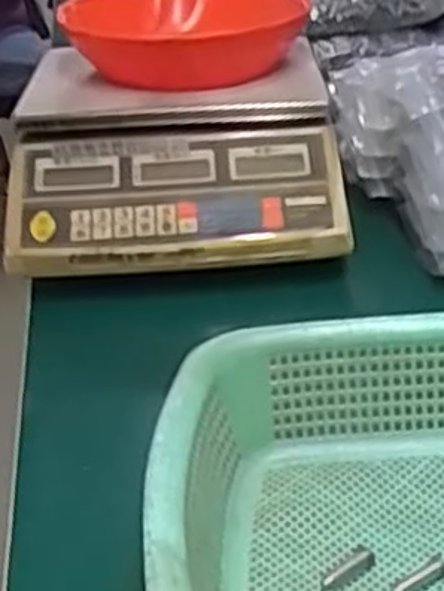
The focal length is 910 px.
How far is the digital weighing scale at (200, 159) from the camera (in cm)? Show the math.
Edge pixels: (9, 164), (338, 153)
Real size ≈ 27.4 cm
Size in the image = √((338 - 9)² + (164 - 153)²) = 329 px
Distance = focal length · real size / size in the image = 910 · 27.4 / 329 = 75.8 cm
